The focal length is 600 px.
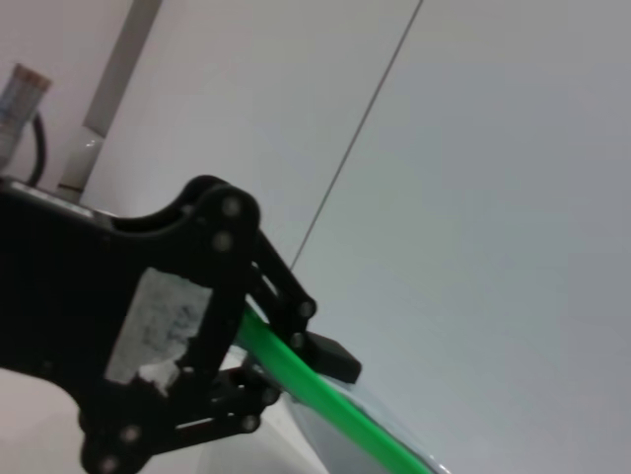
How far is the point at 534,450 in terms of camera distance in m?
0.421

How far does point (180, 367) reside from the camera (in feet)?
0.544

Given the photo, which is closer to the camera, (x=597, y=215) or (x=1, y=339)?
(x=1, y=339)

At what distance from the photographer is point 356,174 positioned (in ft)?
1.852

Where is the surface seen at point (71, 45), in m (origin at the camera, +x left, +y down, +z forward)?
(0.325, -0.250, 0.782)

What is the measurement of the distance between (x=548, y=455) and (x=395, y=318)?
0.514ft

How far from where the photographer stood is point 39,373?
14.3 cm

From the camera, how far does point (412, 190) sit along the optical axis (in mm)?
521

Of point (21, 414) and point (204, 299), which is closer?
point (204, 299)

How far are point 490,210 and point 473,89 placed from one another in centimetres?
10.6

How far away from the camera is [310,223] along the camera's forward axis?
591 millimetres

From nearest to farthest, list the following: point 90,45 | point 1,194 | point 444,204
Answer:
1. point 1,194
2. point 444,204
3. point 90,45

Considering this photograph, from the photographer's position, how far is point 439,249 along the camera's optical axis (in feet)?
1.625

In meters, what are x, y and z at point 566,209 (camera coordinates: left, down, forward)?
(-0.176, -0.021, 0.434)

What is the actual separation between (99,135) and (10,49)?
17.2 centimetres

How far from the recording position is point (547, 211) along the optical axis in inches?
17.42

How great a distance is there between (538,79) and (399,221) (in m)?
0.158

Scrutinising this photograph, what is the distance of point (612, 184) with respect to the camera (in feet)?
1.368

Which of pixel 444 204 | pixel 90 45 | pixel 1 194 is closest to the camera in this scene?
pixel 1 194

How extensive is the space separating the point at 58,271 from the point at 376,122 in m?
0.448

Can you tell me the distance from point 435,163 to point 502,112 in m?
0.068

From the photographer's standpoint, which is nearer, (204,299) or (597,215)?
(204,299)

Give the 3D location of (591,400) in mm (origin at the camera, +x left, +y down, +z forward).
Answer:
(-180, 108, 404)
